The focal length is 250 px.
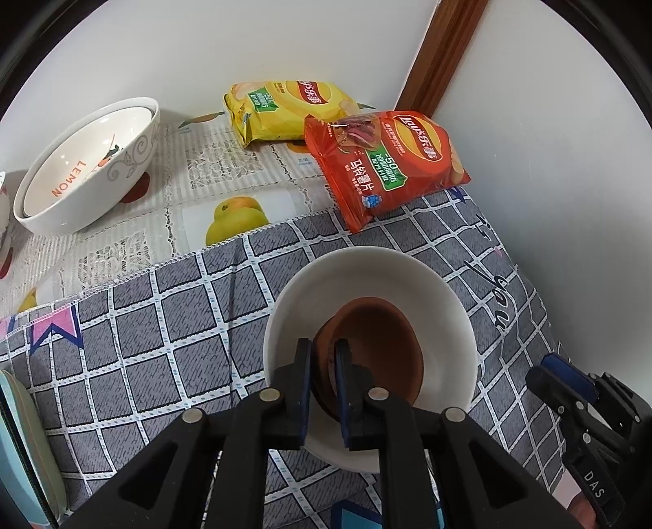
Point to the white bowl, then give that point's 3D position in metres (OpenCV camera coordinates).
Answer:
(443,300), at (0.077, 0.011, 0.145)

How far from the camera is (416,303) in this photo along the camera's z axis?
15.5cm

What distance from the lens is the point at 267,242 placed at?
19.0 centimetres

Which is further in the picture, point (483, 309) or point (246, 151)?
point (246, 151)

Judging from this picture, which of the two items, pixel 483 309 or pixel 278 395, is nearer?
pixel 278 395

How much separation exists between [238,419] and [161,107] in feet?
1.257

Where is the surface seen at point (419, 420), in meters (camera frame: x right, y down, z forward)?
(0.032, 0.045, 0.068)

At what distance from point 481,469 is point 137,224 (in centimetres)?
26.5

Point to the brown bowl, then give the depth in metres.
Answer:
(379,346), 0.141 metres

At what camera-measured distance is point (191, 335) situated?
15.2 centimetres

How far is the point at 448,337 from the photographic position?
0.142 meters

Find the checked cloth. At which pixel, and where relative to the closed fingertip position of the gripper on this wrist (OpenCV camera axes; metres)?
[133, 326], offset (-0.137, -0.003, 0.012)

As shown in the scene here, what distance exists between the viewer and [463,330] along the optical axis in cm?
13.6

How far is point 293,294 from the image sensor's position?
124mm

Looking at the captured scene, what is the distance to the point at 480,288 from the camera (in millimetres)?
211

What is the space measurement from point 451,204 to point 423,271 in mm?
190

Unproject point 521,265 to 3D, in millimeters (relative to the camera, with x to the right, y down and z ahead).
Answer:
(367, -32, 353)

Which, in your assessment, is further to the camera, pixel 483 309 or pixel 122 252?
pixel 483 309

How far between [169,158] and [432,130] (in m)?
0.302

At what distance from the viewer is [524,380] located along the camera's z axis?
185 mm
